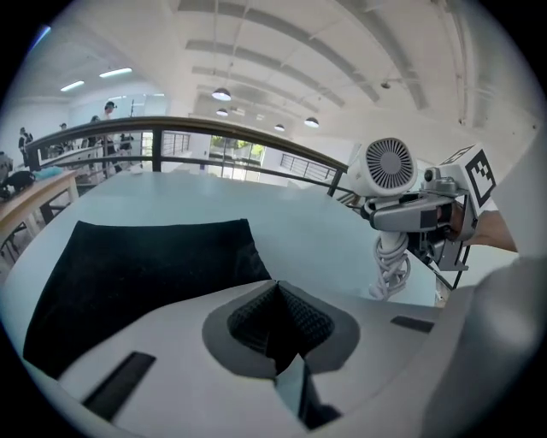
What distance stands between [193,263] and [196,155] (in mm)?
8087

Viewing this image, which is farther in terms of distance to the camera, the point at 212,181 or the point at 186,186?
the point at 212,181

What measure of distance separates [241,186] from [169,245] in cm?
41.3

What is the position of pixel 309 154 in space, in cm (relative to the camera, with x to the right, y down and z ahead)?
(26.3, -48.5, 92.9)

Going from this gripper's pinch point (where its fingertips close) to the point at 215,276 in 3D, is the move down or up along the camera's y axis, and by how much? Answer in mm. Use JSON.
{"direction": "down", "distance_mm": 27}

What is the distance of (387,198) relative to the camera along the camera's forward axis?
5.00 inches

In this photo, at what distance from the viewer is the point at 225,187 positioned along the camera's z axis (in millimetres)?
477

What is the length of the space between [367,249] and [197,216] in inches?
19.29

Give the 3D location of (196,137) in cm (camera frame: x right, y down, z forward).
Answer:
(-428.1, -428.3, 565.9)

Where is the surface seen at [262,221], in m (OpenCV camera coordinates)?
(-0.034, 0.011, 0.337)

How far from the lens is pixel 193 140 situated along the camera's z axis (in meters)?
5.678

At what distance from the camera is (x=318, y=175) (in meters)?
5.563

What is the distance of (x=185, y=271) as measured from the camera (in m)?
0.143

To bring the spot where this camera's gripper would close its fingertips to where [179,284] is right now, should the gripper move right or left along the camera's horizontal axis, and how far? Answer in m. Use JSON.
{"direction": "left", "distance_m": 0.127}

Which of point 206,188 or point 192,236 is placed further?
point 206,188

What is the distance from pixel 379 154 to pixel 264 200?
1.266 ft

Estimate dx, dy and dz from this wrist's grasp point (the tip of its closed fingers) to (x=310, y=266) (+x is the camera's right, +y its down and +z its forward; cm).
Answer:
(5.9, 4.2, 12.5)

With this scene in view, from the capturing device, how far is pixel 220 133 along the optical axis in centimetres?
64.1

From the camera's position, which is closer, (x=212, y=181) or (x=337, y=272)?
(x=337, y=272)

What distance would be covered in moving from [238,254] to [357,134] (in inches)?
221.10

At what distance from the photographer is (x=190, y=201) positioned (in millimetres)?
317

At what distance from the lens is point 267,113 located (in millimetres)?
5360

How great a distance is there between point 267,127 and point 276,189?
23.340 feet

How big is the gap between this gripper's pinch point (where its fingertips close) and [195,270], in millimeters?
125

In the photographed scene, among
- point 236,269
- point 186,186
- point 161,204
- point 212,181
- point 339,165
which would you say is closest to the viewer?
point 236,269

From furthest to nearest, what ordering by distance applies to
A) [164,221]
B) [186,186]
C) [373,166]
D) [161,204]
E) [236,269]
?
[186,186], [161,204], [164,221], [236,269], [373,166]

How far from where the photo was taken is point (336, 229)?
1.374 ft
